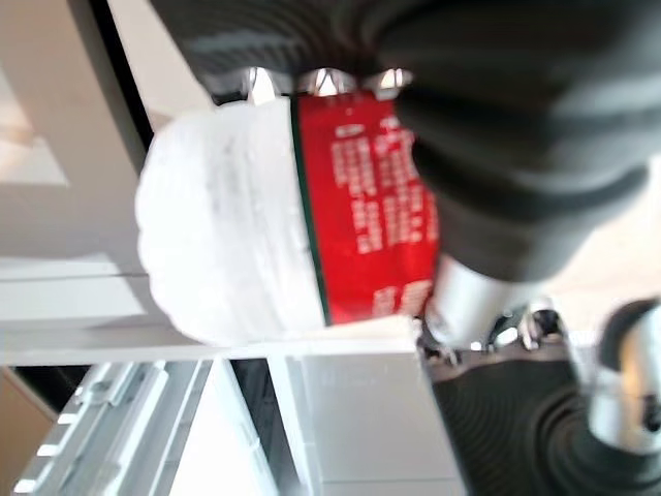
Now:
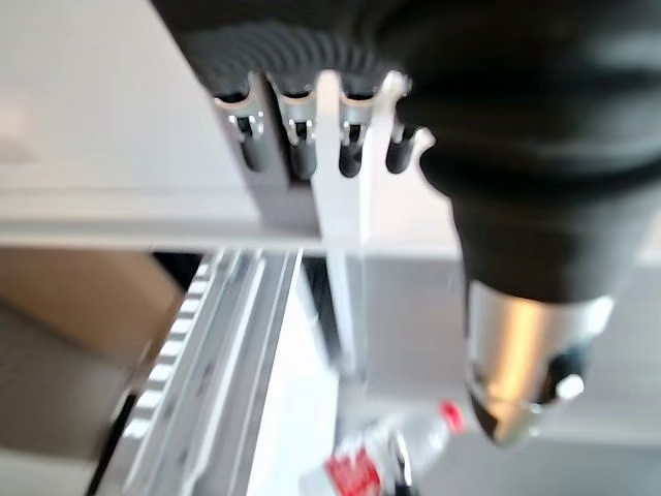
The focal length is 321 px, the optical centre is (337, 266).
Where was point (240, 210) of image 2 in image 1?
[108, 307]
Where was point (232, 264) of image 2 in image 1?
[119, 380]
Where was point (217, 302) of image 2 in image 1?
[87, 440]
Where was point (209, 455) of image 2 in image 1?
out of view
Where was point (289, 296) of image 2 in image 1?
[195, 421]
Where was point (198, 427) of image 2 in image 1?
out of view
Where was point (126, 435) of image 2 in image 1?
out of view
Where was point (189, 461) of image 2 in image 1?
out of view
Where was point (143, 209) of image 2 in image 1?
out of view
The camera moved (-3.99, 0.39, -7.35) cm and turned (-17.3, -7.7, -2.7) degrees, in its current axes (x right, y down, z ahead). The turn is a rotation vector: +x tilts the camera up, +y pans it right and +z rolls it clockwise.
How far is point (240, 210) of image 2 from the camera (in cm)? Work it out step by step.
Same point in image 1: (108, 307)
Lens distortion: small
With the camera's turn undone = (108, 307) rotated by (17.3, 7.7, 2.7) degrees = (166, 201)
Shift in x = 166 − 240 = -74 px
Pixels from centre = 166 − 337 = -171 px
Depth = (focal length × move right − pixels from centre × move ahead) ÷ shift = (321 × (-3.99) − (-171) × (-7.35)) ÷ (-74) = (-1280.79 − 1256.85) ÷ (-74) = -2537.64 ÷ (-74) = 34.3 cm
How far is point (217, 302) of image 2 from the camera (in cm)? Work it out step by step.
Same point in image 1: (87, 440)
Lens distortion: small
With the camera's turn undone = (87, 440) rotated by (17.3, 7.7, 2.7) degrees = (165, 312)
Shift in x = 165 − 217 = -52 px
Pixels from centre = 165 − 337 = -172 px
Depth = (focal length × move right − pixels from centre × move ahead) ÷ shift = (321 × (-3.99) − (-172) × (-7.35)) ÷ (-52) = (-1280.79 − 1264.2) ÷ (-52) = -2544.99 ÷ (-52) = 48.9 cm
